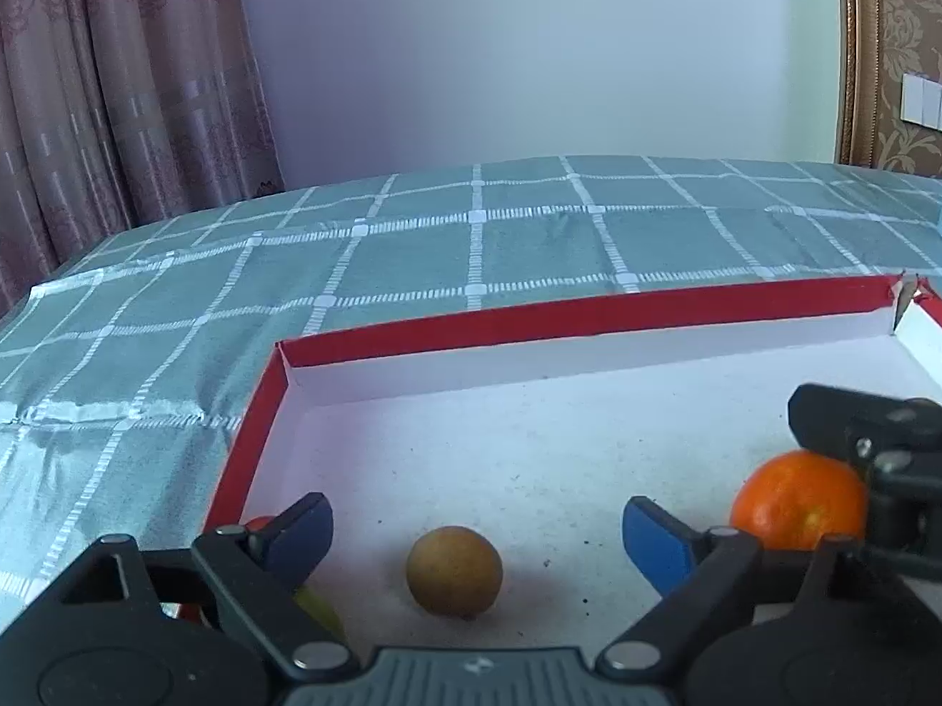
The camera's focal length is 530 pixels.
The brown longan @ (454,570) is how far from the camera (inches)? The depth is 5.2 inches.
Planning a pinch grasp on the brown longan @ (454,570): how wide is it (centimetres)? I'd estimate 2.7 centimetres.
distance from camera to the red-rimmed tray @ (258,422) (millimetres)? 186 millimetres.
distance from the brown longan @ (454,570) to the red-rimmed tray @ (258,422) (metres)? 0.098 metres or so.
